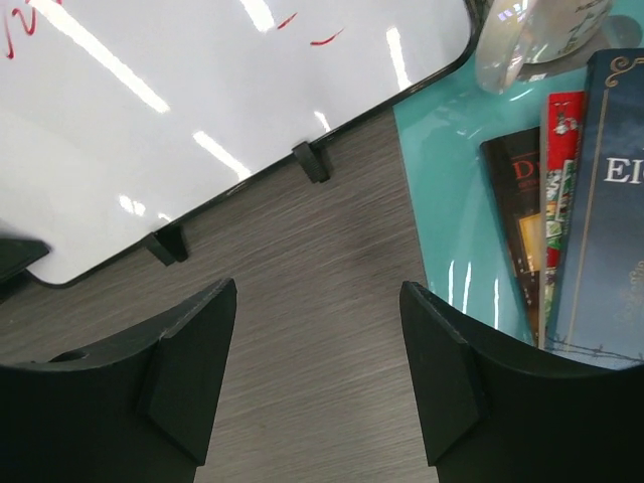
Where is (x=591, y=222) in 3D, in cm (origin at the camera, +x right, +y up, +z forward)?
(14.9, 1.0, 21.8)

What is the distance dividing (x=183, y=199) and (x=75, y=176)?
89mm

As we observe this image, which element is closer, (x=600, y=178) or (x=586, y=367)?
(x=586, y=367)

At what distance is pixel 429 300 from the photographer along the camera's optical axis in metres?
0.119

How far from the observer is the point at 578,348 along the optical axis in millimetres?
213

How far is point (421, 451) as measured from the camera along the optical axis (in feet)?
0.921

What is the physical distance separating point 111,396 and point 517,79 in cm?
31.2

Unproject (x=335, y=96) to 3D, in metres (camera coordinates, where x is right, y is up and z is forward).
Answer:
(0.008, 0.102, 0.276)

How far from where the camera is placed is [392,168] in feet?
0.991

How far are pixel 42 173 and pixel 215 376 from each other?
0.292 m

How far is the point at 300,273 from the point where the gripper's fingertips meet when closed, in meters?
0.168

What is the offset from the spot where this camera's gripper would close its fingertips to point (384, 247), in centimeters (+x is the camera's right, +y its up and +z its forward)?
(4.9, 1.3, 15.0)

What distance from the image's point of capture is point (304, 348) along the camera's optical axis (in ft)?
1.021

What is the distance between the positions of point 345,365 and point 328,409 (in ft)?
0.119

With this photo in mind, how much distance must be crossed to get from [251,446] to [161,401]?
0.894 feet

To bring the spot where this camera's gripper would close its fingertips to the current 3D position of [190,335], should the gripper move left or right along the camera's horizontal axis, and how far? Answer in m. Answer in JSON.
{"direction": "left", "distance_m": 0.031}

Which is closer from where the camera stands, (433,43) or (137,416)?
(137,416)

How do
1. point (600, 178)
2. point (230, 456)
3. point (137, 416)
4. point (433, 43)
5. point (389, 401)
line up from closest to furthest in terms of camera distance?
point (137, 416) < point (600, 178) < point (433, 43) < point (389, 401) < point (230, 456)

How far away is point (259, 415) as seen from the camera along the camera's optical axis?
0.318 m

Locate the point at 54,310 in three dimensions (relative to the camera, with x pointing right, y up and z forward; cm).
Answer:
(-26.7, -6.9, 38.8)

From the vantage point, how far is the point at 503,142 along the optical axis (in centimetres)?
26.6

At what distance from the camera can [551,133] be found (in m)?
0.243

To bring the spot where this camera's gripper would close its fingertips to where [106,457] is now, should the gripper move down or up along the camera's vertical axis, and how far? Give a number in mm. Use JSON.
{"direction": "down", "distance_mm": 19}

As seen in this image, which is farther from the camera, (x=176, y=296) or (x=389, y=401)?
(x=176, y=296)

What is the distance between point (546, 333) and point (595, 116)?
0.419 ft

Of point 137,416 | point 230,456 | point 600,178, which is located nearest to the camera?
point 137,416

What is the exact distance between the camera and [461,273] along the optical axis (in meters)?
0.281
